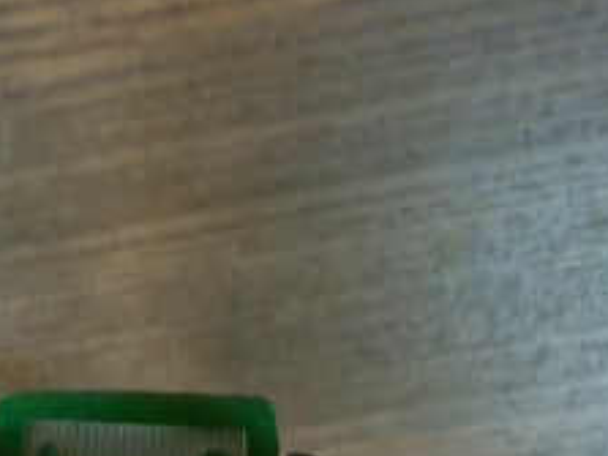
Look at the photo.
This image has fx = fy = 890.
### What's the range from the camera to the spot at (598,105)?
14 cm

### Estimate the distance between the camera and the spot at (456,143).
14 cm

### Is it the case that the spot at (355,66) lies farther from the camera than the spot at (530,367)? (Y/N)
N

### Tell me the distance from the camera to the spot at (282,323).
15 cm

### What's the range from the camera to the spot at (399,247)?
14 cm

